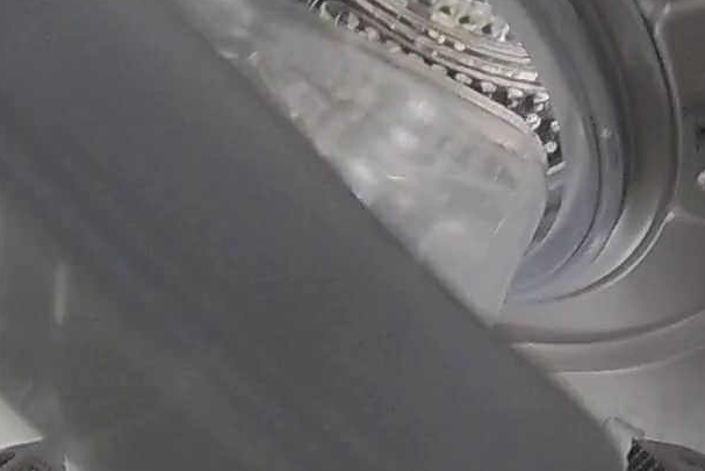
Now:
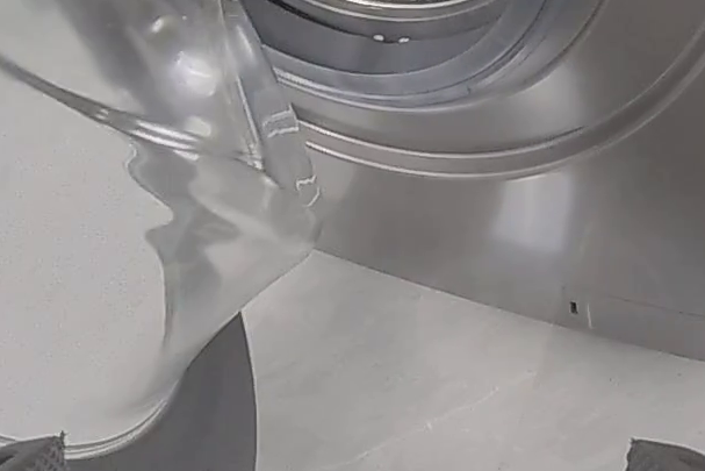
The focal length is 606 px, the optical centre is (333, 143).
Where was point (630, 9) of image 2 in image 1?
[671, 260]
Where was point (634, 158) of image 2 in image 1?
[676, 381]
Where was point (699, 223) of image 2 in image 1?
out of view
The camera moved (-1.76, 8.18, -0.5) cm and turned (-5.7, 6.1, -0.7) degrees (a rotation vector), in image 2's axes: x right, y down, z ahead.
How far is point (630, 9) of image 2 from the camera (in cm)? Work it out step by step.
In image 1: (671, 260)
Lens distortion: too large to triangulate
Estimated depth ≈ 23.9 cm
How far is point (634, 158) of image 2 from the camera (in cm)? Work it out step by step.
In image 1: (676, 381)
Lens distortion: too large to triangulate
Estimated depth ≈ 30.3 cm
